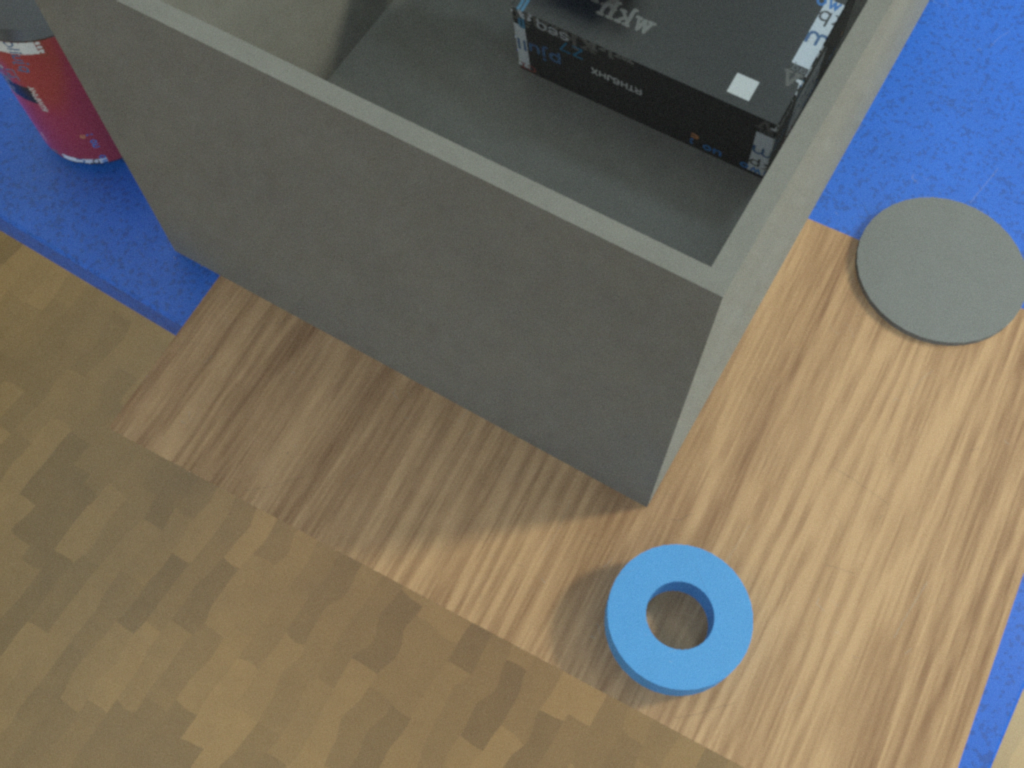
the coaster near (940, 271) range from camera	591 millimeters
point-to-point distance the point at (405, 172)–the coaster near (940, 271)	345 millimeters
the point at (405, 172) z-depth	383 millimeters
